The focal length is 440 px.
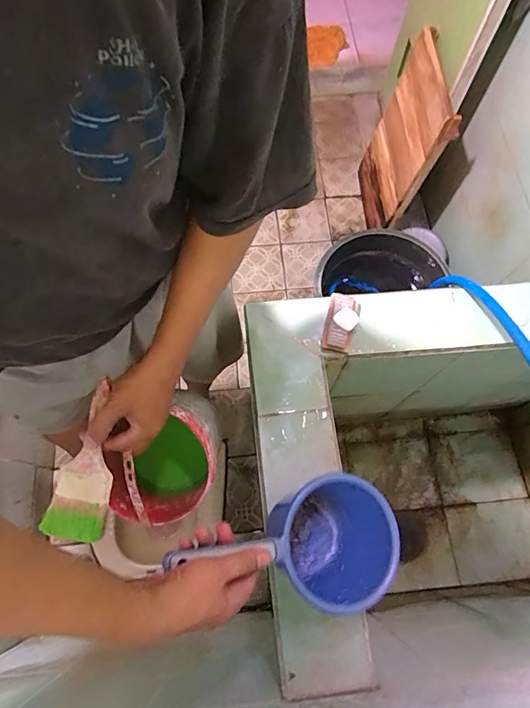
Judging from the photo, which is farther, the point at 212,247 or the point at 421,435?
the point at 421,435

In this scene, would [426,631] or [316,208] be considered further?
[316,208]

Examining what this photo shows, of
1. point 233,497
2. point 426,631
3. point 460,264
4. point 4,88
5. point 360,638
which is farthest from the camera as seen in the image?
point 460,264

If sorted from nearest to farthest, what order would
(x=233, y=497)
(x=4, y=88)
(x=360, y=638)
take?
1. (x=4, y=88)
2. (x=360, y=638)
3. (x=233, y=497)

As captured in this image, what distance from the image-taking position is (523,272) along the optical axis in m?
1.245

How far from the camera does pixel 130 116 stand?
0.773 feet

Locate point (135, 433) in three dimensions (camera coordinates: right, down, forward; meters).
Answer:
(-0.145, 0.089, 0.486)

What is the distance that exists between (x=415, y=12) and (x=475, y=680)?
2.036 metres

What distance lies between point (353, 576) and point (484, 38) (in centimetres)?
145.5

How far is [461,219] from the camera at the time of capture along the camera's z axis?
157.1 centimetres

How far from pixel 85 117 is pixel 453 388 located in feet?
3.394

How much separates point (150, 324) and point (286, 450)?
28.8cm

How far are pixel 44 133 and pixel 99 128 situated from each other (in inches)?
1.07

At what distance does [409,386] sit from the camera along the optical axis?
92.7cm

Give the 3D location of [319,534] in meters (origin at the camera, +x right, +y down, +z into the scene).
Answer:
(0.076, 0.249, 0.603)

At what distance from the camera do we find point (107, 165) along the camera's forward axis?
243mm

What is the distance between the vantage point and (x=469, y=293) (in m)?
0.761

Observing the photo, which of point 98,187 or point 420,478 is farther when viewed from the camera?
point 420,478

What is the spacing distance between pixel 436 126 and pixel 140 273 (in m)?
1.238

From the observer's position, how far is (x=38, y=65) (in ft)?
0.630

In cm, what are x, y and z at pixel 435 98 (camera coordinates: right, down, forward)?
(51.0, -76.4, 130.2)

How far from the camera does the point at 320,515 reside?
0.605 metres

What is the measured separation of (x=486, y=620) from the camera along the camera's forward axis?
84.7 cm
